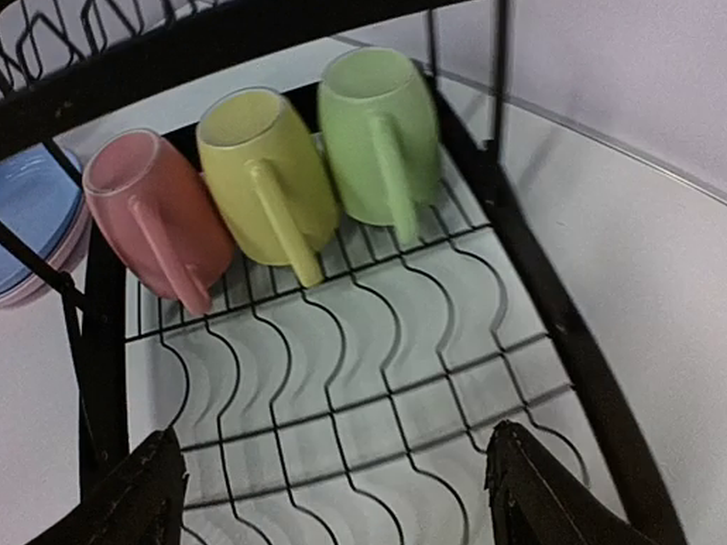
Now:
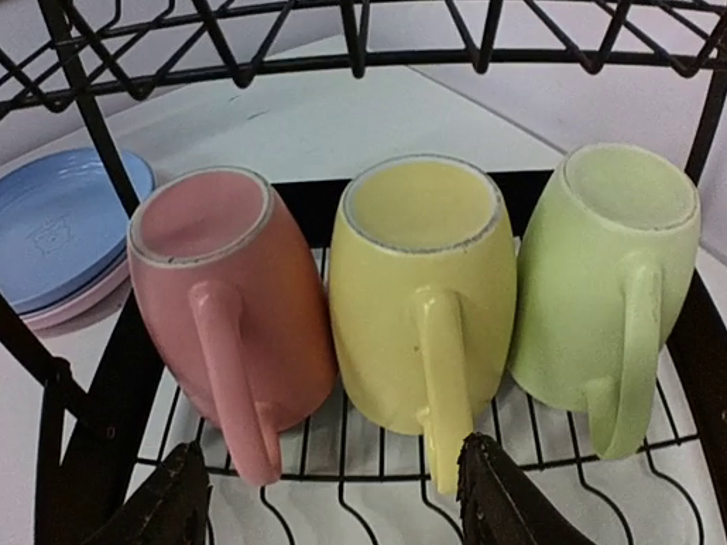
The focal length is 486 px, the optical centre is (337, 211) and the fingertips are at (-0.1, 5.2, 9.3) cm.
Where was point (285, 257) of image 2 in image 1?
[177, 172]
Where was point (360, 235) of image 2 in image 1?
[208, 144]
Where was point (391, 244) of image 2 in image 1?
[225, 144]
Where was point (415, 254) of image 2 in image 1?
[237, 149]
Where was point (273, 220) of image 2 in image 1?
[163, 152]
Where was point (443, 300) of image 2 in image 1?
[261, 165]
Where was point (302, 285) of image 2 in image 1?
[193, 188]
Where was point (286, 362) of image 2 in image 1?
[194, 238]
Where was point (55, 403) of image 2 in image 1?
[68, 300]
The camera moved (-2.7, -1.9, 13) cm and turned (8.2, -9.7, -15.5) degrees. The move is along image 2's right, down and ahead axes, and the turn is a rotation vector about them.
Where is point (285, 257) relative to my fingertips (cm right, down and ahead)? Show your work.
Same point in image 1: (177, 172)
Lens distortion: too large to triangulate
Depth ≈ 17.2 cm
Right of the camera = (x - centre x) · depth / focal length = (285 - 337) · 17.2 / 486 = -1.8 cm
Down from the camera = (y - centre y) · depth / focal length = (257 - 211) · 17.2 / 486 = 1.6 cm
Offset = (right, down, depth) - fingertips = (-1.8, 1.6, 17.2) - (-0.1, 5.2, 9.3) = (-1.7, -3.6, 7.9) cm
Would closing now pinch that exact spot? no
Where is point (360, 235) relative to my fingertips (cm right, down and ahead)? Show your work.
Same point in image 1: (208, 144)
Lens distortion: too large to triangulate
Depth ≈ 15.8 cm
Right of the camera = (x - centre x) · depth / focal length = (360 - 337) · 15.8 / 486 = 0.7 cm
Down from the camera = (y - centre y) · depth / focal length = (235 - 211) · 15.8 / 486 = 0.8 cm
Offset = (right, down, depth) - fingertips = (0.7, 0.8, 15.8) - (-0.1, 5.2, 9.3) = (0.8, -4.4, 6.5) cm
Would closing now pinch that exact spot? no
